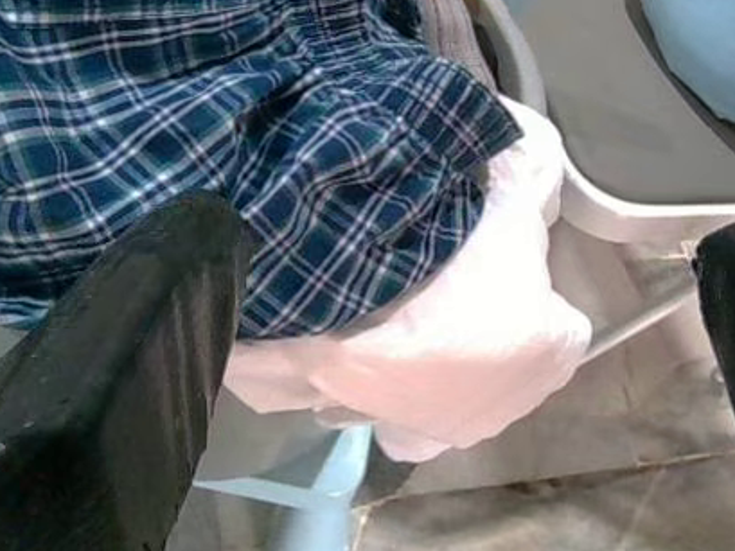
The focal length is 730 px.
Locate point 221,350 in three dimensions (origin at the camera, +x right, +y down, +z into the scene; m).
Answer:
(-0.018, 0.009, 0.097)

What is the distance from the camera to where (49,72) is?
0.741 feet

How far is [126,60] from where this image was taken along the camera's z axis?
240 mm

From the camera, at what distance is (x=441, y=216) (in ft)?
0.92

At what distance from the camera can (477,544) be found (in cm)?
85.0

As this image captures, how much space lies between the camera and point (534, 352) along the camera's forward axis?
30.6 cm

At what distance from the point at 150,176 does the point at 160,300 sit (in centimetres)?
16.3

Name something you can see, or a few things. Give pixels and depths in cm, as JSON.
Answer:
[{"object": "bunched white cloth", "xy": [451, 320], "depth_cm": 28.4}]

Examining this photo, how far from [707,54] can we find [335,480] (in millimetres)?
523

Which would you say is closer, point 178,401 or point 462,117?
point 178,401

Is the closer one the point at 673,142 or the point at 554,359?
the point at 554,359

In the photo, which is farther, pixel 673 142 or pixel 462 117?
pixel 673 142

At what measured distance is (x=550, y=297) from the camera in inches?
12.49

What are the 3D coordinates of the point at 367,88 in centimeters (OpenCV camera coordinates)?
(0.0, -6.8, 26.3)

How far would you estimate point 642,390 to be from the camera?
0.98 metres

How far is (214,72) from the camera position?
0.834 ft

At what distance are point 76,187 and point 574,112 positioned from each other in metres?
0.53

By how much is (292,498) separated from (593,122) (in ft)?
1.36
